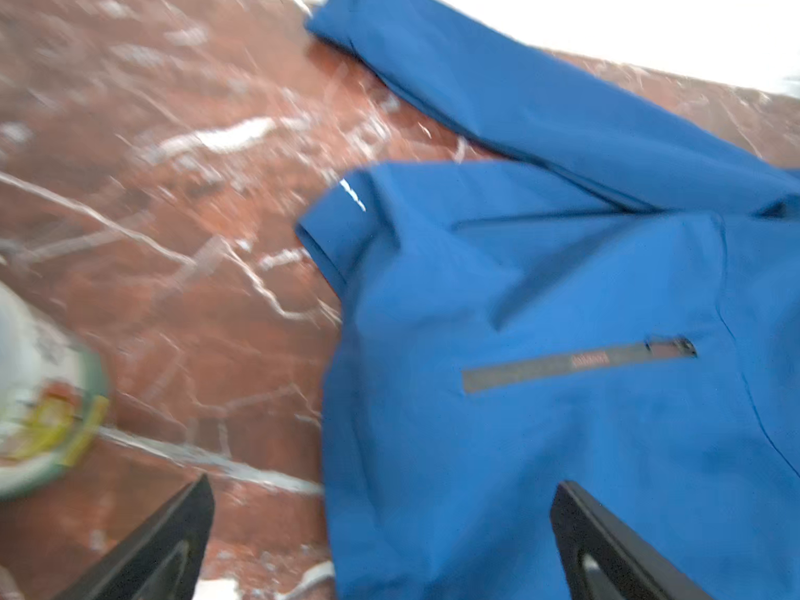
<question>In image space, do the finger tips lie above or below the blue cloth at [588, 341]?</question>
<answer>Below</answer>
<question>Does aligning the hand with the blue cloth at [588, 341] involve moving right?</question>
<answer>Yep</answer>
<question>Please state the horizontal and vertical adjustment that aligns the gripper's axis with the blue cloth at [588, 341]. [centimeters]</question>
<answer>Right 12.6 centimeters; down 2.8 centimeters</answer>
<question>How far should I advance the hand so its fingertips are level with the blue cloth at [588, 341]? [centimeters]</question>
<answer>Approx. 11.5 centimeters</answer>
